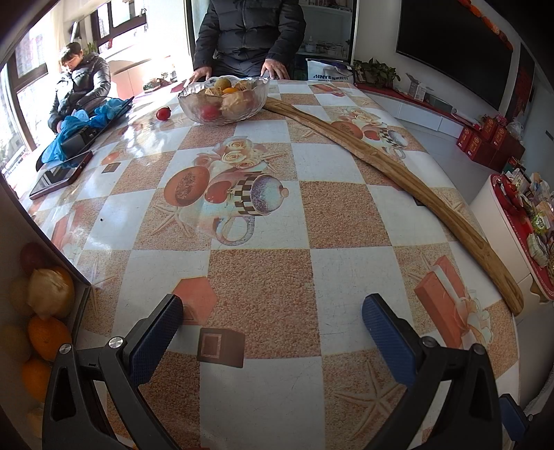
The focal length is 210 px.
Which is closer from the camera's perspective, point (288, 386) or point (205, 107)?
point (288, 386)

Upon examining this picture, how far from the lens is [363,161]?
193 millimetres

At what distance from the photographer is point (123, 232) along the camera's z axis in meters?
0.142

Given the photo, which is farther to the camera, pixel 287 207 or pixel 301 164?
pixel 301 164

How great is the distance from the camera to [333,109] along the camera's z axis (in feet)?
0.909

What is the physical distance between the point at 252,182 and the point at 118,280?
0.129 meters

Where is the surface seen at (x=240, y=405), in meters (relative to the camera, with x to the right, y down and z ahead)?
(-0.015, 0.084, 0.080)

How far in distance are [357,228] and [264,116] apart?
0.671 feet

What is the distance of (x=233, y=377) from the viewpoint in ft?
0.293

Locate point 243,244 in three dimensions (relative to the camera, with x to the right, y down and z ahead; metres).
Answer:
(-0.018, 0.005, 0.136)

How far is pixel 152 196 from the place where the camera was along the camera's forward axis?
6.48 inches

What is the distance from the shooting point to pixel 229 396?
0.083 meters

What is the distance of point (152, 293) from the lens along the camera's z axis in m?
0.114

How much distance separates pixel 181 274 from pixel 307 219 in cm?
9.2

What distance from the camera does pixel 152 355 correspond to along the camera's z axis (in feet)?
0.231

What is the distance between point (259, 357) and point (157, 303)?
0.068 m

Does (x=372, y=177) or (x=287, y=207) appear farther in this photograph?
(x=372, y=177)
